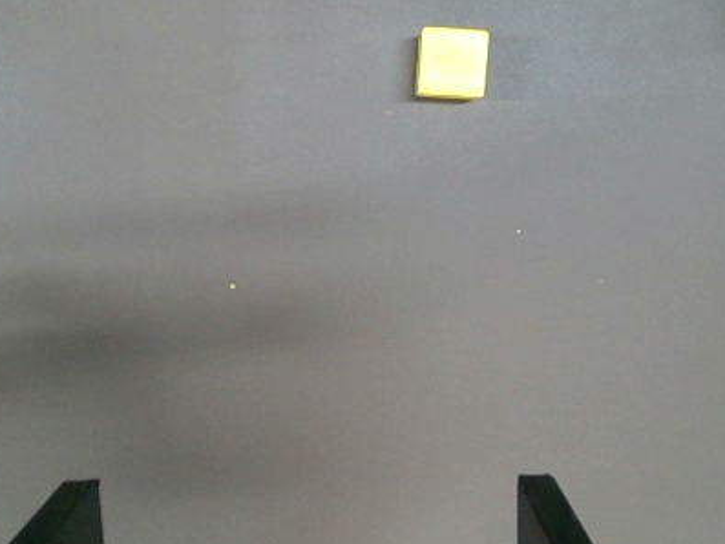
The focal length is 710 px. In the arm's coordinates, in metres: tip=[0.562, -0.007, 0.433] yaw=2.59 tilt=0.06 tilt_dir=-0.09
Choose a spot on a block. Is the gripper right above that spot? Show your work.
Block: pixel (451, 64)
Going straight down, the gripper lands at: (368, 229)
Gap right in the image ~ 0.065 m
Gap up in the image ~ 0.131 m
Image right, in the arm's axes = (cos(yaw), sin(yaw)) = (cos(2.59), sin(2.59)) = (-0.852, 0.524)
Image up, in the arm's axes = (-sin(yaw), cos(yaw)) = (-0.524, -0.852)
Move = gap right * image right + gap up * image up = 0.065 * (-0.852, 0.524) + 0.131 * (-0.524, -0.852) = (-0.124, -0.078) m
New position = tip + move = (0.562, -0.007) + (-0.124, -0.078) = (0.438, -0.085) m
Length of the move = sqrt((-0.124)**2 + (-0.078)**2) = 0.146 m
Lined up (within 0.02 m)? 0.146 >= 0.02, so no
